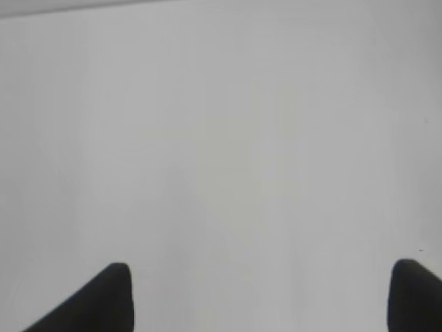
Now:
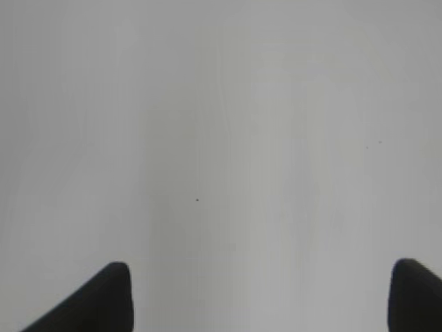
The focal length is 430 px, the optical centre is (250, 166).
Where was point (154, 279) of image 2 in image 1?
out of view
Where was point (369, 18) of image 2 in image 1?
[312, 136]
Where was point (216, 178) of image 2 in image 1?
[189, 273]
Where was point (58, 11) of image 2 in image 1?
[65, 143]
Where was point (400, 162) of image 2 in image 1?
[348, 252]
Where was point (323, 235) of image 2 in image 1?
[285, 322]
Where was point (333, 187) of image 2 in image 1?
[292, 276]
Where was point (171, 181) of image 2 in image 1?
[150, 278]
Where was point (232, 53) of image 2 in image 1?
[203, 167]
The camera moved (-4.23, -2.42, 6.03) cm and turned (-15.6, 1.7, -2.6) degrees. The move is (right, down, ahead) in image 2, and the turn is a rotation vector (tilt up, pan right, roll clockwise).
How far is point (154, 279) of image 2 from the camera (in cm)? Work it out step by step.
In image 1: out of view, so can't triangulate
Depth by eye: about 34.4 cm
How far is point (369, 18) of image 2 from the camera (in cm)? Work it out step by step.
In image 1: (312, 136)
Lens distortion: small
Corrected for the turn = (312, 136) rotated by (15.6, -1.7, 2.6) degrees = (306, 16)
Shift in x = 306 - 369 = -63 px
Pixels from centre = 306 - 250 = 56 px
Depth = (focal length * move right - pixels from centre * move ahead) / shift = (430 * (-4.23) - 56 * 6.03) / (-63) = (-1818.9 - 337.68) / (-63) = -2156.58 / (-63) = 34.2 cm
